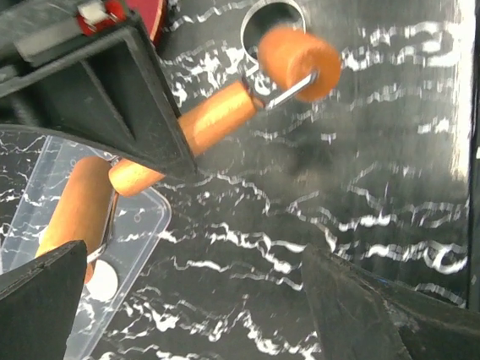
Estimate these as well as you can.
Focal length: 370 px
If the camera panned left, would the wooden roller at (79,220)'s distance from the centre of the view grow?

no

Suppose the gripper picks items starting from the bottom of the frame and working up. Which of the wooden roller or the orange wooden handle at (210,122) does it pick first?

the wooden roller

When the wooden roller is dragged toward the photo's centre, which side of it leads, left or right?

right

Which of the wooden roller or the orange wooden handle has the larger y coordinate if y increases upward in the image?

the orange wooden handle

